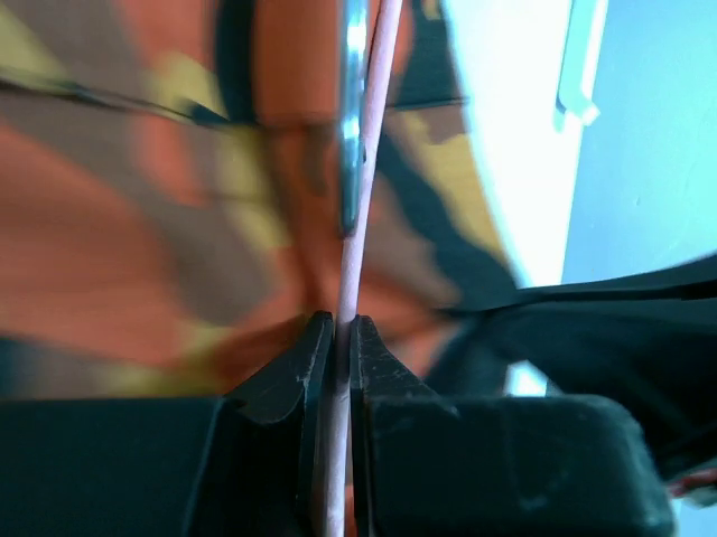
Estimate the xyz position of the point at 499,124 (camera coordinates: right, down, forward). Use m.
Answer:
(0.096, -0.105, 0.304)

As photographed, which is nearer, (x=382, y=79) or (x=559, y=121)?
(x=382, y=79)

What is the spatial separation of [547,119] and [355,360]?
344 mm

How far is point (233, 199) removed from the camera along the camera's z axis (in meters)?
0.15

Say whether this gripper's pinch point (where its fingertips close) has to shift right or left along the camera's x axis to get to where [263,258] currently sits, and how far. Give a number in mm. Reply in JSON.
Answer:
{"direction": "left", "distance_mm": 29}

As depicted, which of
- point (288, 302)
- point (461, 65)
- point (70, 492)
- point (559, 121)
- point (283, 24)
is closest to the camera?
point (70, 492)

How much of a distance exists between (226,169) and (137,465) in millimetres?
129

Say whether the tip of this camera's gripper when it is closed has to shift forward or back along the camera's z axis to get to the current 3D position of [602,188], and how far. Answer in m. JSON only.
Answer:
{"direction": "forward", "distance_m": 0.359}

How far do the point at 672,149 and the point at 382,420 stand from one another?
0.57m

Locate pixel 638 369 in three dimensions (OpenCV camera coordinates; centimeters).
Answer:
(10.4, 3.6, 16.4)

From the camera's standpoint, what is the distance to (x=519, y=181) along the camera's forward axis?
1.129 feet

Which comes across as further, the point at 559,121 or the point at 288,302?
the point at 559,121

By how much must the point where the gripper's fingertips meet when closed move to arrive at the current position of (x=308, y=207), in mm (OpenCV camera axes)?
(-13, -40, 4)

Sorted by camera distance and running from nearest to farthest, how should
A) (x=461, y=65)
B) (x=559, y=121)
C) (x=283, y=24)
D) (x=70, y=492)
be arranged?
(x=70, y=492), (x=283, y=24), (x=461, y=65), (x=559, y=121)

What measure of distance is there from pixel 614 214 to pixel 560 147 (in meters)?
0.16

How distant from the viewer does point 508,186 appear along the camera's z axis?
330mm

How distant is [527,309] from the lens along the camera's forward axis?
0.17 m

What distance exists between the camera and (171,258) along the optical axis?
0.14 meters

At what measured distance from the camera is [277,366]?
9.6 cm

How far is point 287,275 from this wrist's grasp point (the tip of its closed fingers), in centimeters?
2.9

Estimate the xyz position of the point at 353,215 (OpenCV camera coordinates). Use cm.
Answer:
(-0.3, -1.9, 14.2)

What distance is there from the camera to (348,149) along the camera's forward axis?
13.9 centimetres

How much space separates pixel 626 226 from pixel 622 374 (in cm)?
40.6

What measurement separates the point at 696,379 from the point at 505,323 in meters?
0.07

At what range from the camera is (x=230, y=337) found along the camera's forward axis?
15.7 centimetres

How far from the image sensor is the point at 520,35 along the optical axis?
1.010ft
